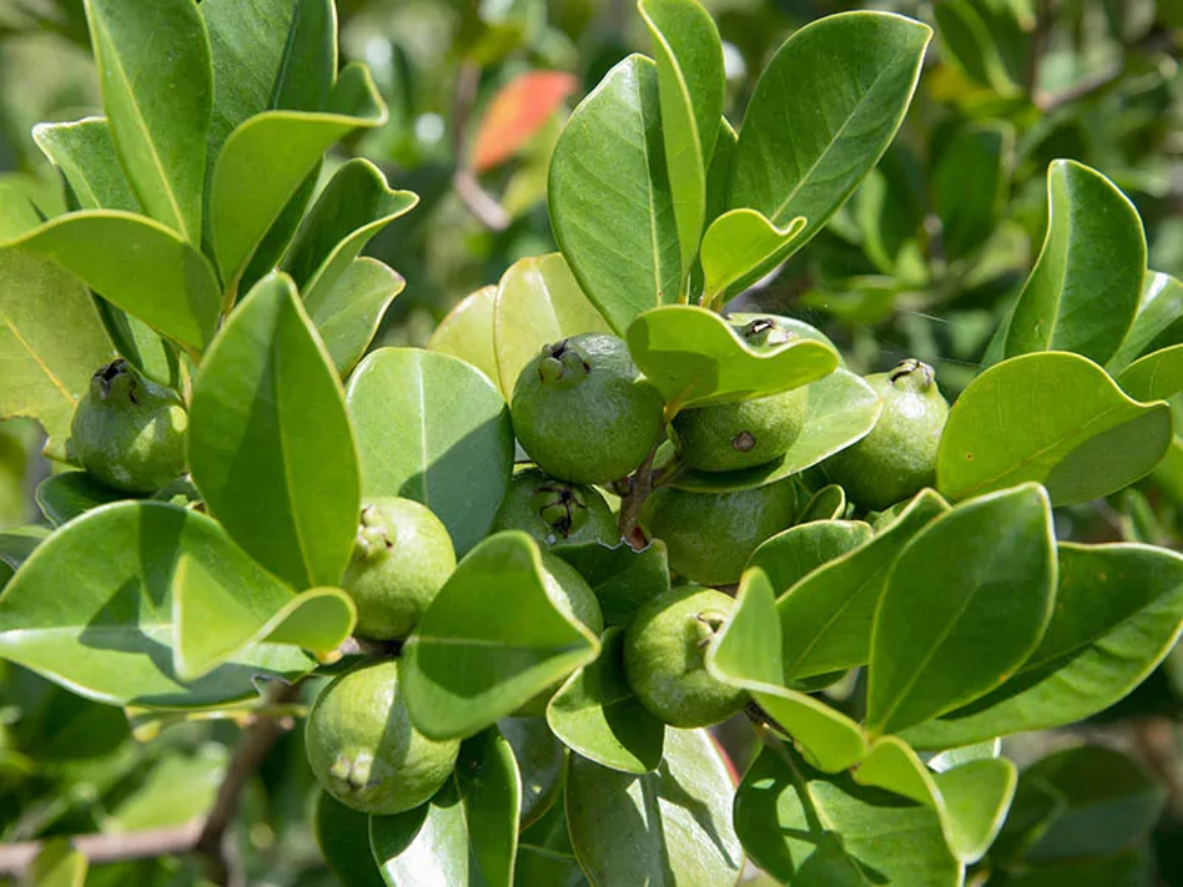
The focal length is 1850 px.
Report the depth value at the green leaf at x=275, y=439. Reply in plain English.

30.2 centimetres from the camera.

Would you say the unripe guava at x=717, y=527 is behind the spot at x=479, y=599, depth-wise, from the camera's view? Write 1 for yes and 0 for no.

1

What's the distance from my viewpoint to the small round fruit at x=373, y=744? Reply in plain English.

Roughly 31.9 centimetres.

